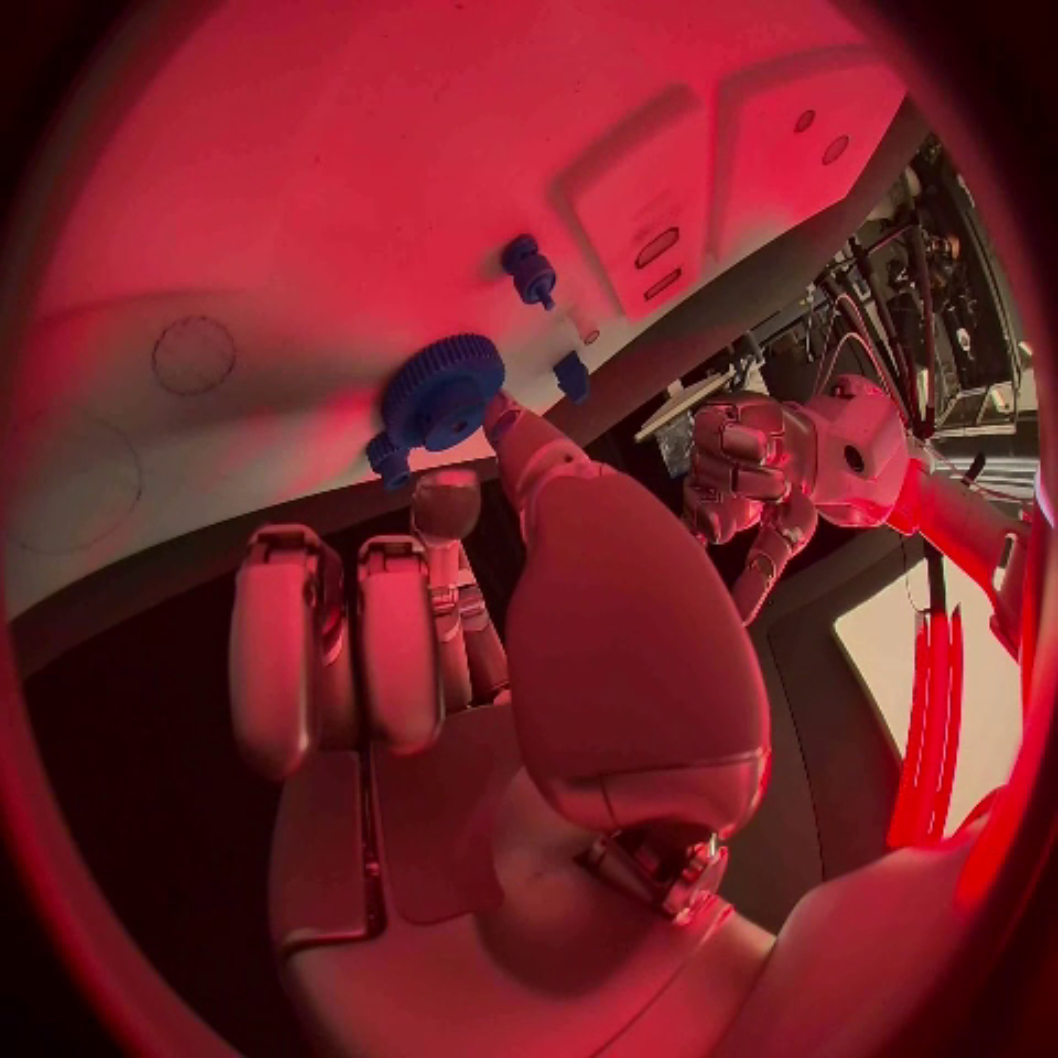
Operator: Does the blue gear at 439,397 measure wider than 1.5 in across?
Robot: yep
